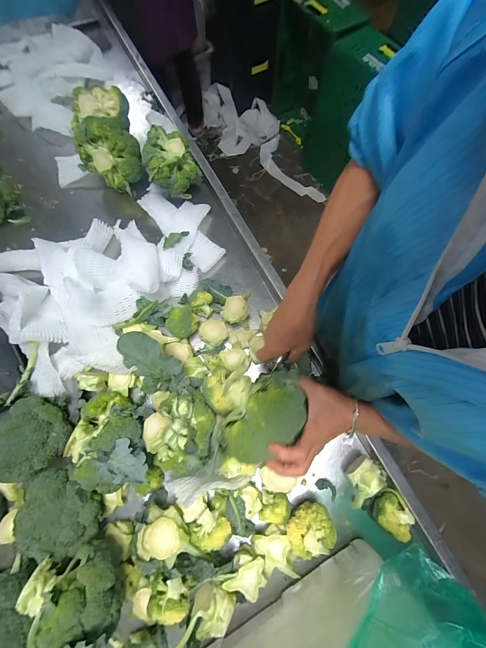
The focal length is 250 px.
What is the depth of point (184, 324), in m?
0.471
